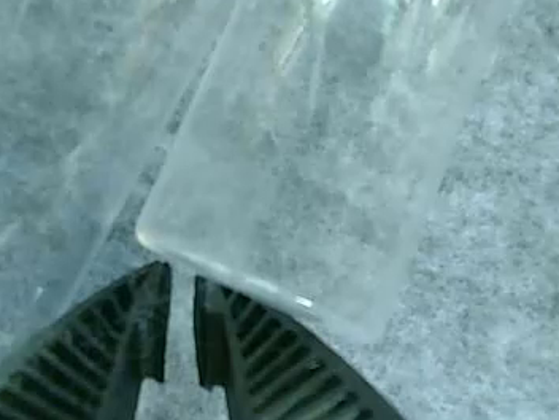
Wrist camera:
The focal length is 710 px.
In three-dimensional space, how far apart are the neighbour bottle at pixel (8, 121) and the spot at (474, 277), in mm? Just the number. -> 93
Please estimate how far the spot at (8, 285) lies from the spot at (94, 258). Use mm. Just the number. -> 15
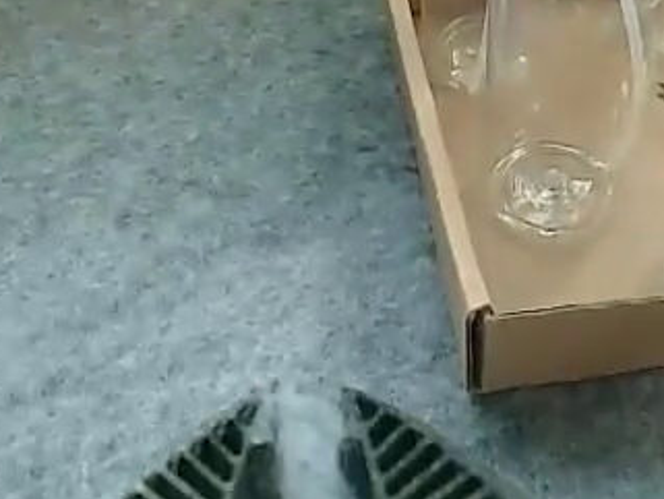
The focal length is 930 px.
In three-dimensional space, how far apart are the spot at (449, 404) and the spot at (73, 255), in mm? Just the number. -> 123
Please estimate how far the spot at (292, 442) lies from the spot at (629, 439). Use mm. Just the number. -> 133
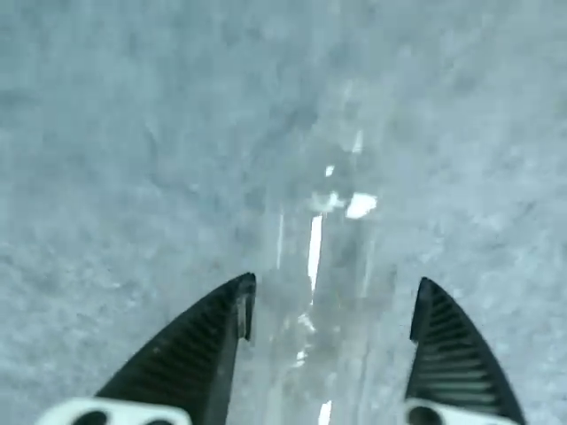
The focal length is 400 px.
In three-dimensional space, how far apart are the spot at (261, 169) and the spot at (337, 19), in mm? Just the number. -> 49
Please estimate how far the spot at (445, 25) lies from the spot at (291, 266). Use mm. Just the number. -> 89
